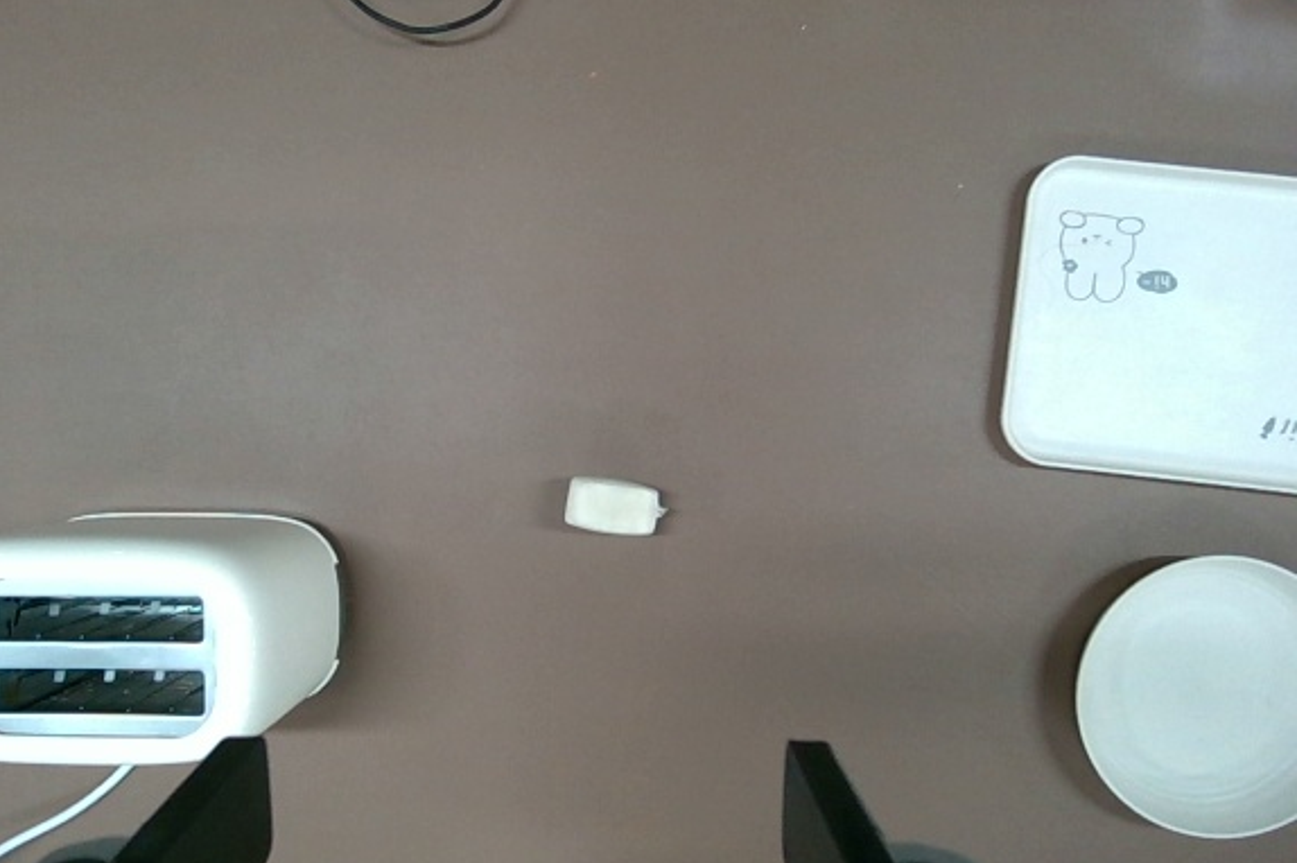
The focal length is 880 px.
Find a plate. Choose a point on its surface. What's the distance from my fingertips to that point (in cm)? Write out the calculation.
Where the fingertips would meet: pixel (526, 792), depth ~ 16.4 cm
Plate: pixel (1189, 660), depth ~ 62.5 cm
Ahead = object depth - fingertip depth = 62.5 - 16.4 = 46.1 cm
Right of the fingertips ~ 44.9 cm
Down from the fingertips ~ 8.1 cm
Total distance = sqrt(ahead**2 + right**2 + down**2) = sqrt(46.1**2 + 44.9**2 + 8.1**2) = 64.9 cm
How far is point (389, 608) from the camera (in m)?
0.642
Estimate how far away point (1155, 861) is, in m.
0.632
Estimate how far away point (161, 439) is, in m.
0.645
